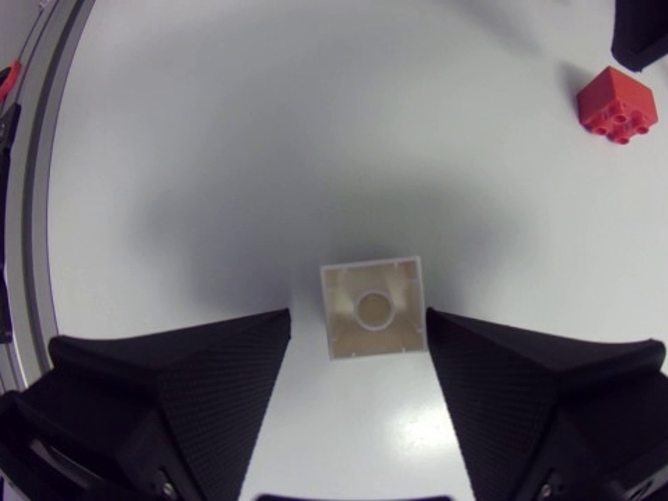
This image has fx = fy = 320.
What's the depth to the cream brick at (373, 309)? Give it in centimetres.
9.9 centimetres
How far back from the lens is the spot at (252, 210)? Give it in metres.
0.128 metres
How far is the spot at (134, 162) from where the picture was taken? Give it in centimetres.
13.8 centimetres
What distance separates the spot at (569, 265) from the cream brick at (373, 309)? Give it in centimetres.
9.0 centimetres
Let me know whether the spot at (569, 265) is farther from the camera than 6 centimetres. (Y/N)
Y
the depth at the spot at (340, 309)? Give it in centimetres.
10.0 centimetres
